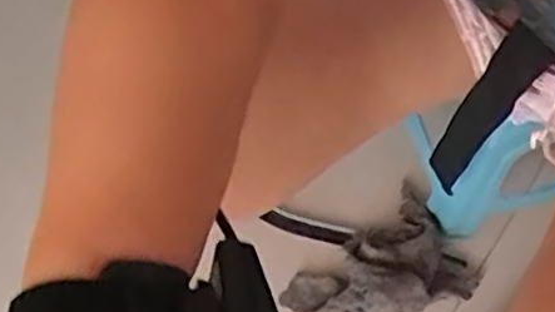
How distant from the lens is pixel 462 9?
1.534 ft

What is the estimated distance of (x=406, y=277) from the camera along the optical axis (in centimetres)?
75.6

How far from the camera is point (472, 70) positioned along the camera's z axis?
0.501 metres

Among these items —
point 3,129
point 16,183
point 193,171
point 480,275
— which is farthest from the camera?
point 16,183

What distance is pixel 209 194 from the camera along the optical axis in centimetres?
31.2

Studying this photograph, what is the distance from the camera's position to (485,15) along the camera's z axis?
467 millimetres

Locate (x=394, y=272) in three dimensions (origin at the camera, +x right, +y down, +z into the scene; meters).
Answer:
(0.116, 0.116, 0.767)

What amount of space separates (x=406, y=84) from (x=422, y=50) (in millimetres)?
24

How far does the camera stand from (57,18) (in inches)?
46.66

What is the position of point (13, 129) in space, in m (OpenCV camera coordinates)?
(-0.420, -0.042, 1.213)

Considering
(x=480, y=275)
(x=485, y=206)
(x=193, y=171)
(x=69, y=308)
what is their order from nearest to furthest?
1. (x=69, y=308)
2. (x=193, y=171)
3. (x=485, y=206)
4. (x=480, y=275)

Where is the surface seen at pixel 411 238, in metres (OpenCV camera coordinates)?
(0.138, 0.085, 0.792)

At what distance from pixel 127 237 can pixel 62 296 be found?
30 mm

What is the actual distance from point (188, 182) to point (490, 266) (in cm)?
57.1

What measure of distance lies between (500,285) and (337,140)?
1.344ft

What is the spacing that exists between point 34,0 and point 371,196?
62.8cm

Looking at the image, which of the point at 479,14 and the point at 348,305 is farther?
the point at 348,305

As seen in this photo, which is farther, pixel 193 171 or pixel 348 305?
pixel 348 305

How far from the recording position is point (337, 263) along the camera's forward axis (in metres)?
0.801

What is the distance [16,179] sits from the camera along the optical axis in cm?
130.7

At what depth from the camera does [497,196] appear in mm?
704

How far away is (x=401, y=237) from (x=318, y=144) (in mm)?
370
